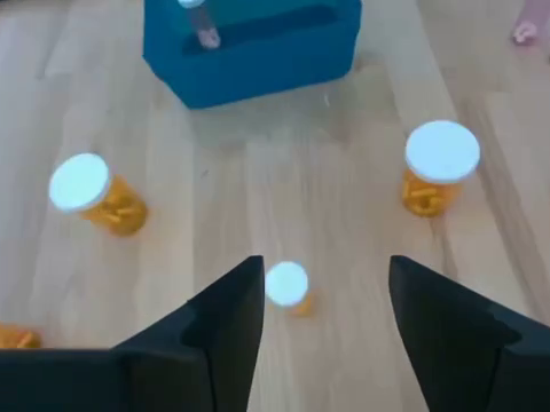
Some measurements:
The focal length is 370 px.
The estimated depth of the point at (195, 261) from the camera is 30 cm.
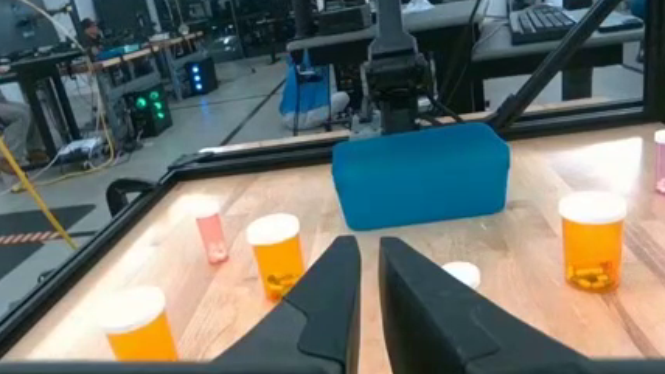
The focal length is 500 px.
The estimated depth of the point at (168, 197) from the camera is 74 cm.
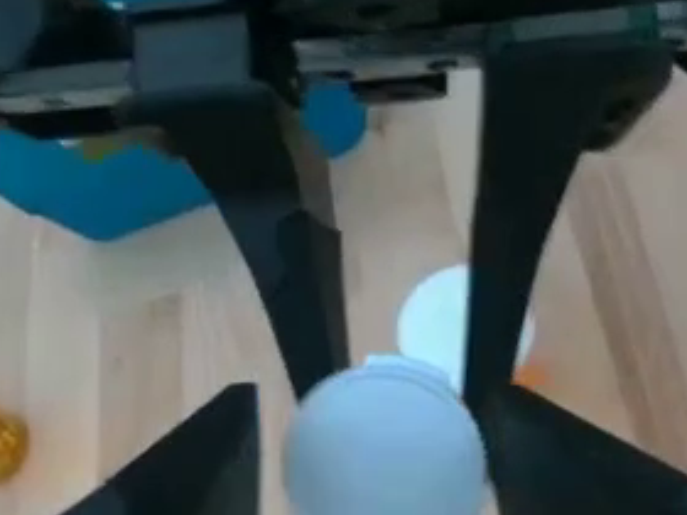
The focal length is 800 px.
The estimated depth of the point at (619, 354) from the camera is 31 cm.
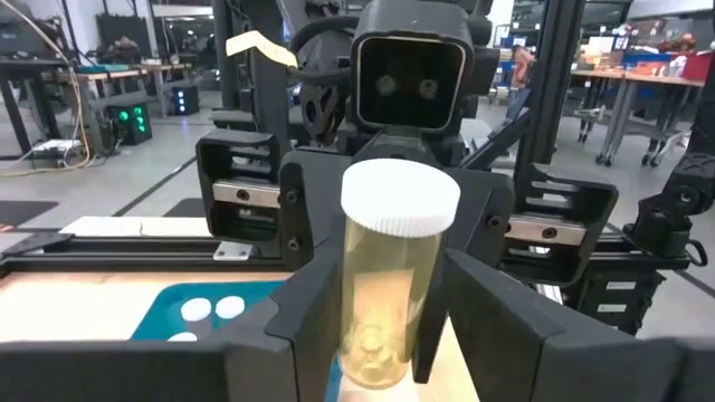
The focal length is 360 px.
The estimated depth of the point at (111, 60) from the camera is 436 cm.
